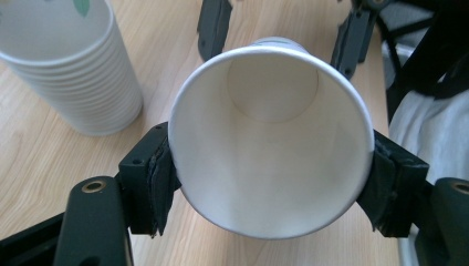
Question: the paper cup at pixel <272, 144>, width
Report lengths in metres. Roughly is fine. Leave out the unit.
Answer: 0.07

Question: camera to the paper cup at pixel <272, 144> distance pls
Report lengths in metres. Roughly is fine. Leave out the unit.
Answer: 0.14

Question: From this vantage point, how far off is the top cup at pixel <40, 44> (metres)? Roughly is fine. Leave out the unit.
Answer: 0.13

